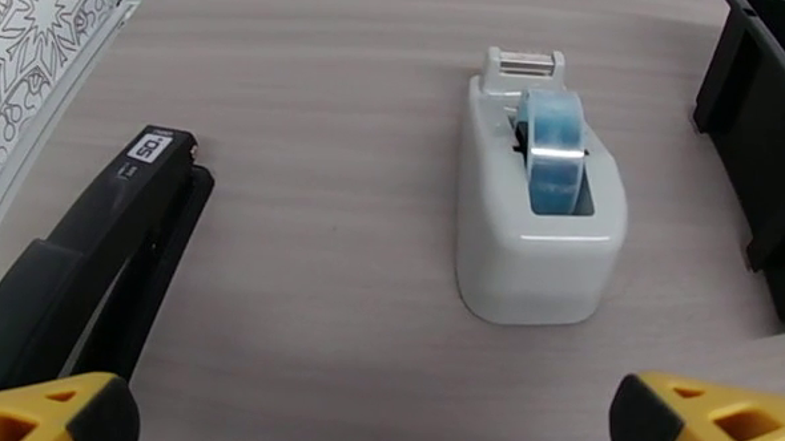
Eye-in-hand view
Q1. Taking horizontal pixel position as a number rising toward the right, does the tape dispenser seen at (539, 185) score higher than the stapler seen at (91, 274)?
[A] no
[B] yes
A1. B

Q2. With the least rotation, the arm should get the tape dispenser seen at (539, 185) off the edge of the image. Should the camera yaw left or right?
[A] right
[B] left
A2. B

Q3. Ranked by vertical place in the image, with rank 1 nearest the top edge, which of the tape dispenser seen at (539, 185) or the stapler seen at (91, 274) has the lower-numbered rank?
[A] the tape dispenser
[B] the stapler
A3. A

